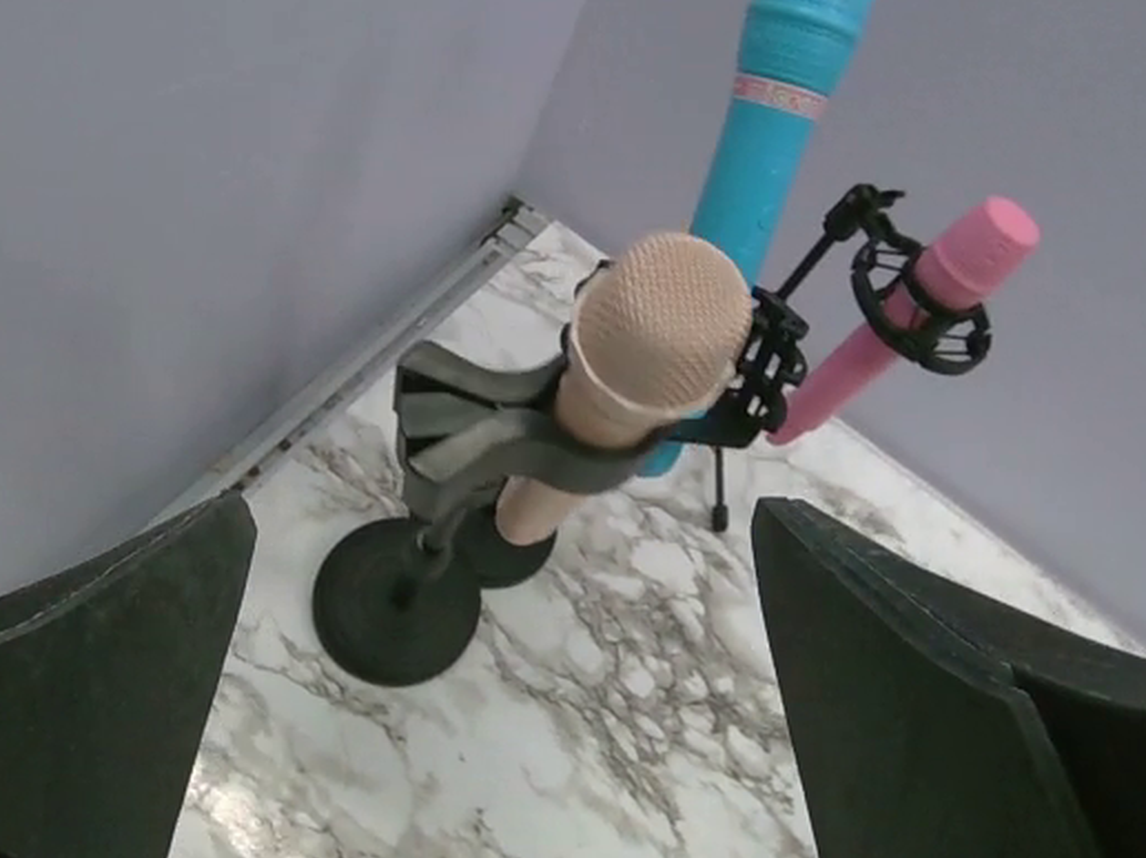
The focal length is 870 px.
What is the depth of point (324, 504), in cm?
60.7
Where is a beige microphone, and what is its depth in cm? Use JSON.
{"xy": [659, 324], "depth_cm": 22.9}
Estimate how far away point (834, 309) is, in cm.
77.0
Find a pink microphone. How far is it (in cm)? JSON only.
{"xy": [985, 247], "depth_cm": 47.2}
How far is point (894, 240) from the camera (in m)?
0.548
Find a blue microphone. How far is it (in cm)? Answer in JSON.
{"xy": [807, 12], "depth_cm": 31.5}
